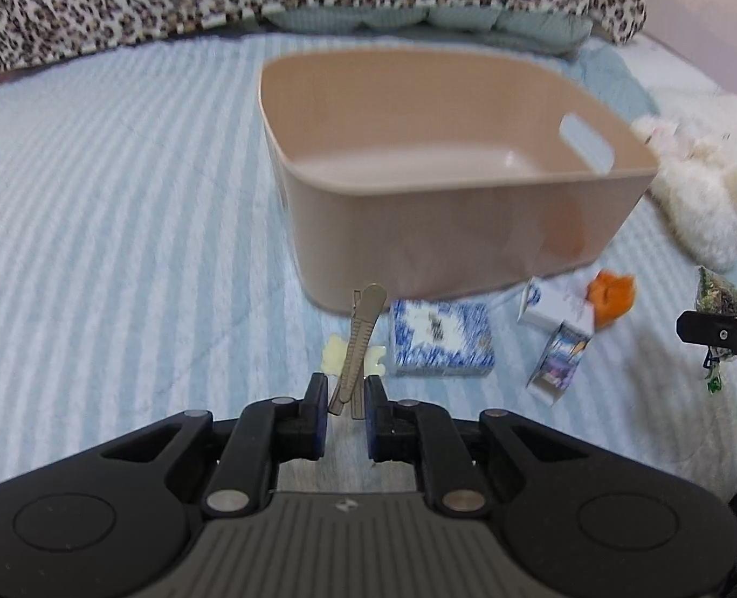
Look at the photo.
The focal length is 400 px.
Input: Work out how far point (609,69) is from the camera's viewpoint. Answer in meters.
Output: 0.614
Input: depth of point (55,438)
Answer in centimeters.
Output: 18.6
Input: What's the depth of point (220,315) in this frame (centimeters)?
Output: 25.6
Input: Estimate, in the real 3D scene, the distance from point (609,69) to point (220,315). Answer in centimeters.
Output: 84.3
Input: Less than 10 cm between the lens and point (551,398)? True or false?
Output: false
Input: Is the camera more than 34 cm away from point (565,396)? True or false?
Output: false
